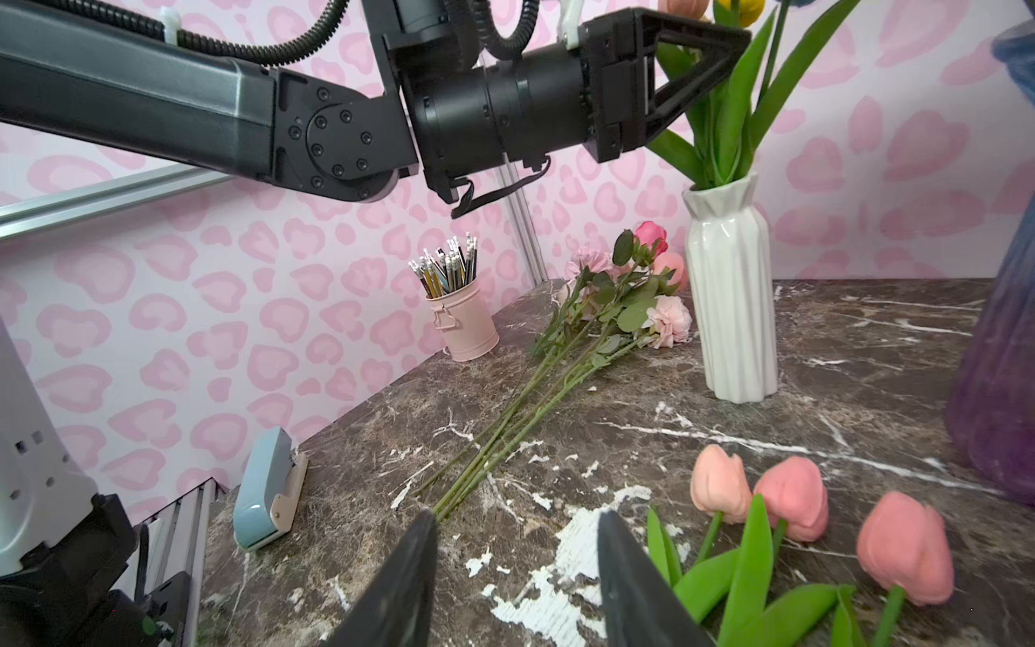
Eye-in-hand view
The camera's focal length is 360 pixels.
- What's your best estimate of how long the pale blue stapler is in mm?
- 140 mm
- In this picture, how far from the camera is the pale blue stapler in mm?
- 389 mm
- Let me know the depth of the white ribbed vase. Measure in mm.
- 290 mm
